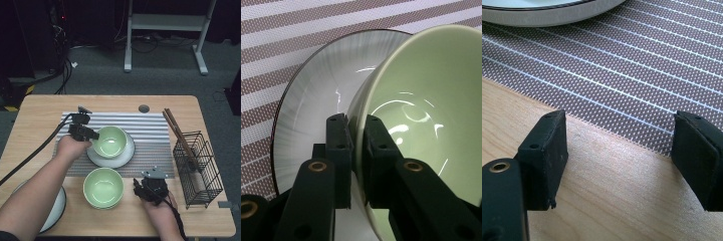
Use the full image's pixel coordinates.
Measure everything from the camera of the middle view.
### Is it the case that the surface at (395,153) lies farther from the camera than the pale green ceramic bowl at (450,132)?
no

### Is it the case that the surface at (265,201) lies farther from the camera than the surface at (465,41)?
no

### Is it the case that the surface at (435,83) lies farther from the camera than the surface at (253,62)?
yes

